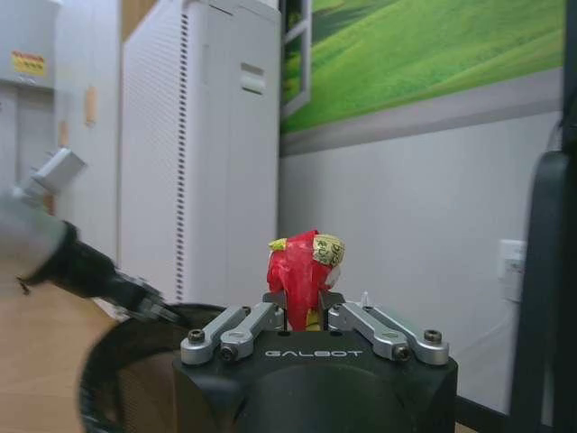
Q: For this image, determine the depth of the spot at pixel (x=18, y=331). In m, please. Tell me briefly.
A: Somewhere near 1.34 m.
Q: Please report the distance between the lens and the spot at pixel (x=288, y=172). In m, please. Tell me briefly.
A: That's 1.31 m.
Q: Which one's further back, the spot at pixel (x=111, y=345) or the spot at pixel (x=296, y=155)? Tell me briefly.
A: I think the spot at pixel (x=296, y=155).
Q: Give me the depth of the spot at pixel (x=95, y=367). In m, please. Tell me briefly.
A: Looks like 0.37 m.
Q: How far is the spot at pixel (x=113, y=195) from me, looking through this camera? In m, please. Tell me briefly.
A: Maybe 1.30 m.
